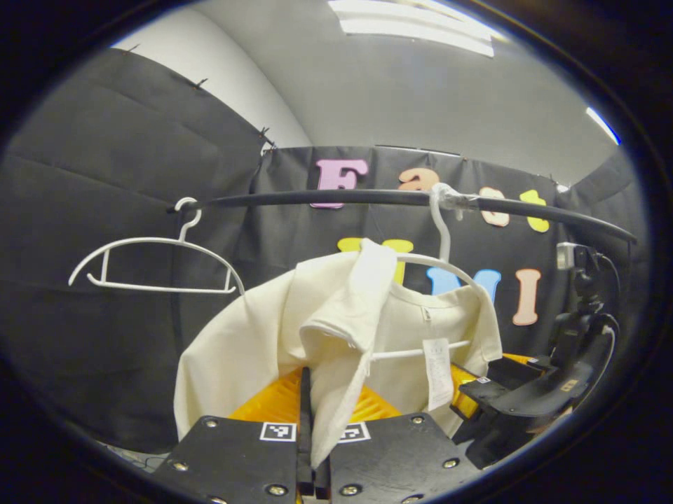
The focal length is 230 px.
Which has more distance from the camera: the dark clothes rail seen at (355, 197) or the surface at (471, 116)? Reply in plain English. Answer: The more distant is the surface at (471, 116).
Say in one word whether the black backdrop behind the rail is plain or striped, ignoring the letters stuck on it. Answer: Plain
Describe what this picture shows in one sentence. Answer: A black gripper with yellow fingers is at a cream garment on a white hanger, which hangs from a dark rail beside an empty white hanger, with colourful letters on a black backdrop behind.
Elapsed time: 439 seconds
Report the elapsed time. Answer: 439 seconds
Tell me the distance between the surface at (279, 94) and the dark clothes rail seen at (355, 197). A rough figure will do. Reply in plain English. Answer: Somewhere around 230 cm.
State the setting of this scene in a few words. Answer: Indoors, in a black-curtained area
